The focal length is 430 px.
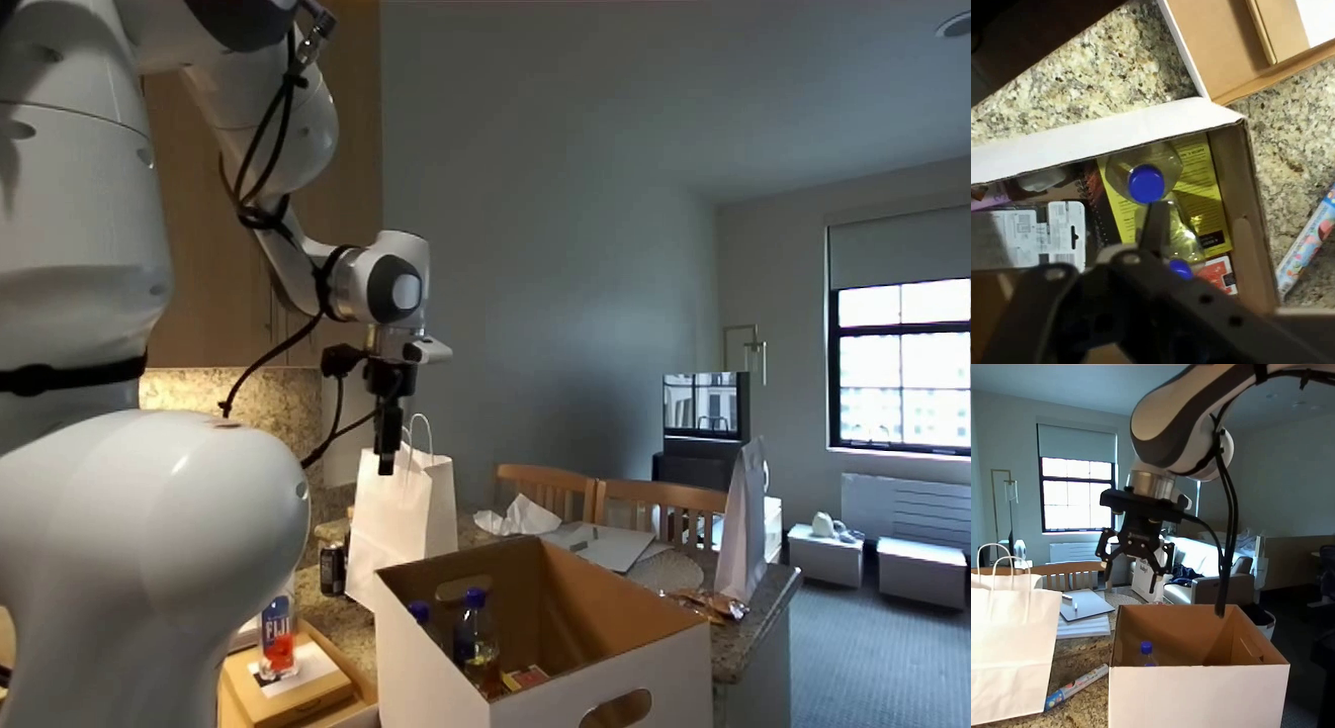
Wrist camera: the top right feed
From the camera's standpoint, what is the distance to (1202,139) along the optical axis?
0.529 metres

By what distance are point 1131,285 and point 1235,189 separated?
1.068 feet

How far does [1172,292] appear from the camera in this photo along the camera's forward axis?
0.096 meters

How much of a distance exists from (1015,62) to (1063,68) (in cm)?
88.2

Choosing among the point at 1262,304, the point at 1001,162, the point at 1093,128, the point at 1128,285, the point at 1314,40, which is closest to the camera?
the point at 1128,285

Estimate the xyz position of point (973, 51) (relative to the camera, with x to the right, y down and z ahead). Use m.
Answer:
(-0.506, -0.374, 1.303)

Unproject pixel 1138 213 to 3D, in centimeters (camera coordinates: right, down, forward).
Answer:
(-1.7, 3.9, 53.4)

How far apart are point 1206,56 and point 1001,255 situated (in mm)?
365

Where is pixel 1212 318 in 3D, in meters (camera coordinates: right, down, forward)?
(0.012, 0.028, 0.086)

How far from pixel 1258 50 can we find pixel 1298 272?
0.327m

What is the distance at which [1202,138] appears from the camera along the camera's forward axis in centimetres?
52.8

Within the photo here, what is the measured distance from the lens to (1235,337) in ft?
0.262

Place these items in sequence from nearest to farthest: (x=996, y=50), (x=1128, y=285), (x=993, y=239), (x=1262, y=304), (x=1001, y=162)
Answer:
(x=1128, y=285) → (x=1001, y=162) → (x=1262, y=304) → (x=993, y=239) → (x=996, y=50)

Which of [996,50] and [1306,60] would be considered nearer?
[1306,60]

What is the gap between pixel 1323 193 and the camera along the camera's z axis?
0.615 metres

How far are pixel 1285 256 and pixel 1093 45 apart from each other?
0.402m

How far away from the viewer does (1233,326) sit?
0.276ft

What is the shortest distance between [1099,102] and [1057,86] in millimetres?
53

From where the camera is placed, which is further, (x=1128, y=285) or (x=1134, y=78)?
(x=1134, y=78)

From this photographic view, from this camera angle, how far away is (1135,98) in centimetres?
56.0

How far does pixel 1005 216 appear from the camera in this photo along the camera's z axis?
565 mm

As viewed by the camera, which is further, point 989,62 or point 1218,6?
point 989,62

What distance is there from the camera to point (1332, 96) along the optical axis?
575 millimetres
